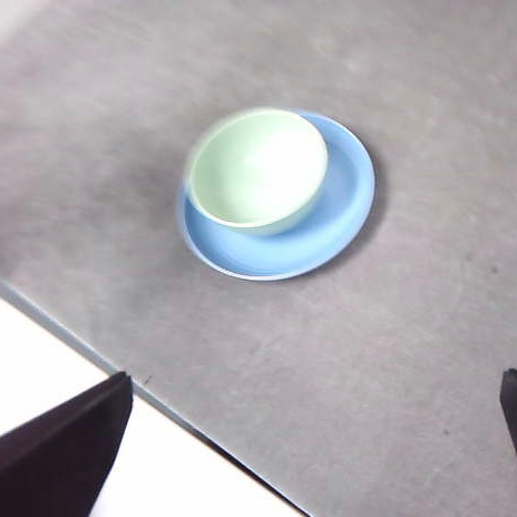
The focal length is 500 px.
Compute the lateral displacement of the green bowl @ (256,167) from the center of the fingertips. Use millimeters. -> 62 mm to the left
How far is the fingertip position from the blue plate @ (291,253)? Use millimeters. -> 366 mm
What is the depth value of the green bowl @ (256,167)? Use millimeters. -> 521 mm
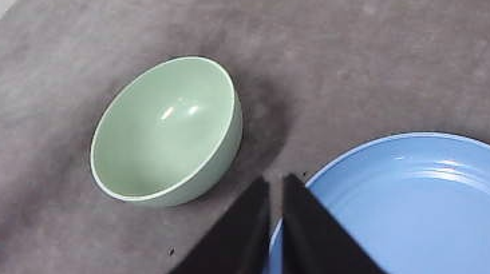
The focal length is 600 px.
Compute the lateral displacement of the blue plate @ (447,213) from the center of the fingertips. Use millimeters. -> 115 mm to the right
How far is the fingertip position from the green bowl @ (169,134)? Use millimeters. -> 444 mm
What is the depth value of the blue plate @ (447,213)? Use millimeters. -> 402 mm
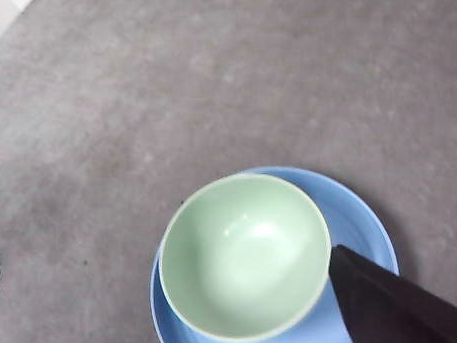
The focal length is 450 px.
Compute the lateral displacement of the green bowl @ (243,263) from the center of the fingertips. Use millimeters. -> 70 mm to the right
What is the depth value of the green bowl @ (243,263)? Use millimeters. -> 399 mm
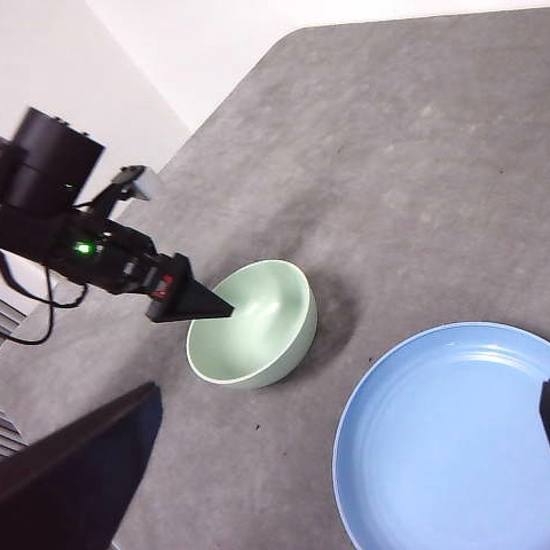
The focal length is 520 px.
Compute the lateral displacement of the green bowl @ (251,348) from the center of the fingertips. Use millimeters. -> 103 mm to the left
What is the depth value of the green bowl @ (251,348)? Use millimeters. -> 533 mm
